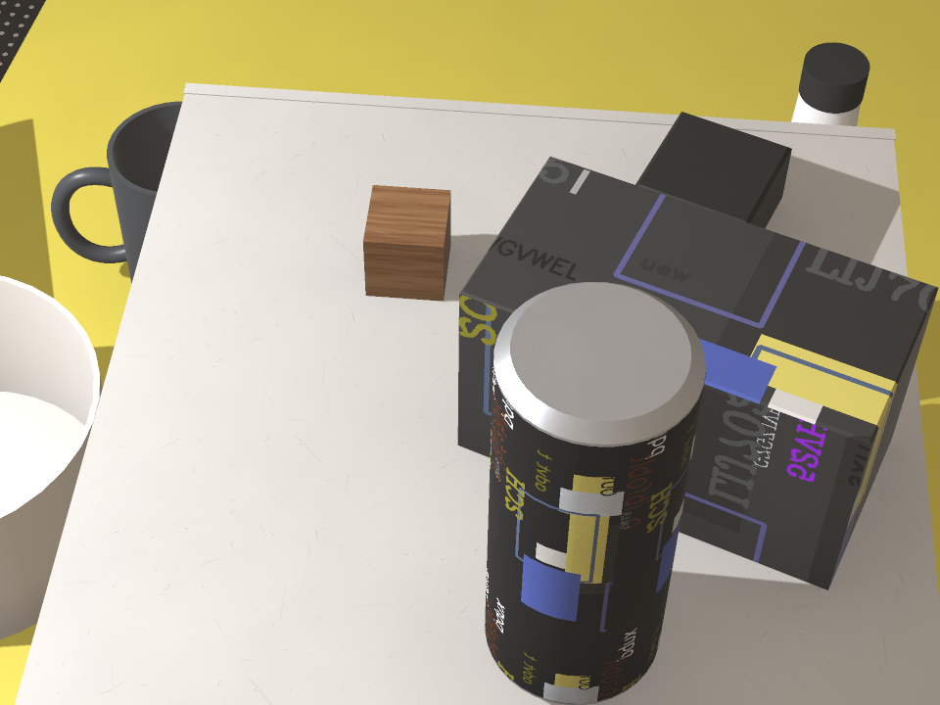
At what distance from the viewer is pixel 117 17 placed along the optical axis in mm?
1201

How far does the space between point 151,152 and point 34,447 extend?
0.583 ft

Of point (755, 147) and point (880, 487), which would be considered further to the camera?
point (755, 147)

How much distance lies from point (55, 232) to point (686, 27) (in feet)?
1.429

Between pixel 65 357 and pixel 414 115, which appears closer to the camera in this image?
pixel 414 115

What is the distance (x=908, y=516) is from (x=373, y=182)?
0.762ft

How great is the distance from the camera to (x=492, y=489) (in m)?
0.482

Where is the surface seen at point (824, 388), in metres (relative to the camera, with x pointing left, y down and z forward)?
(-0.101, 0.010, 0.515)

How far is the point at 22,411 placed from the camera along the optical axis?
3.214 feet

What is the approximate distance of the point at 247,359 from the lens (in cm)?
61.9

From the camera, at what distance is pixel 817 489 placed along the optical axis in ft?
1.730

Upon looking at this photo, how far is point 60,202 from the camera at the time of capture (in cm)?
98.7

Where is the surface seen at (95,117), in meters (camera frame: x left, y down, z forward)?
(0.236, -0.148, 1.137)

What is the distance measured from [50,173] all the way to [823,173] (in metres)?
0.578

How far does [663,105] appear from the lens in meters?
1.151

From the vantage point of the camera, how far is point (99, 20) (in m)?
1.199

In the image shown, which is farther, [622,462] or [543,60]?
[543,60]

